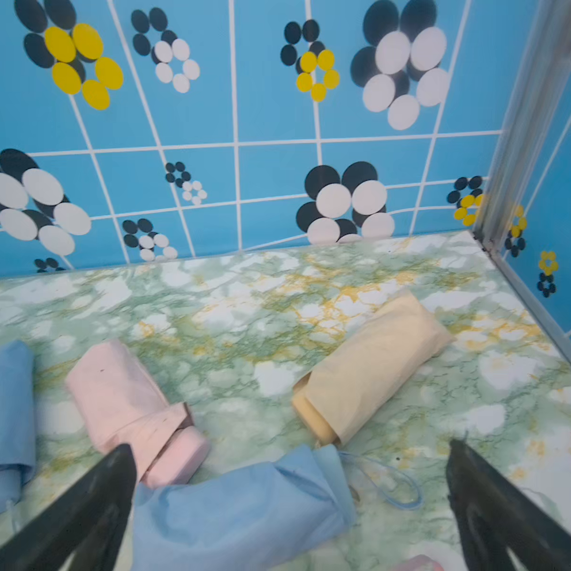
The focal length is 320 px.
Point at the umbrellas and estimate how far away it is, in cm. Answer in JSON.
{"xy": [184, 455], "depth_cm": 28.0}
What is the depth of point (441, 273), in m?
0.45
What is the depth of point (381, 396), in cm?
30.0
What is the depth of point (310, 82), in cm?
43.1
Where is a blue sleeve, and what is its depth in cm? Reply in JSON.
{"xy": [242, 509], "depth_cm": 22.7}
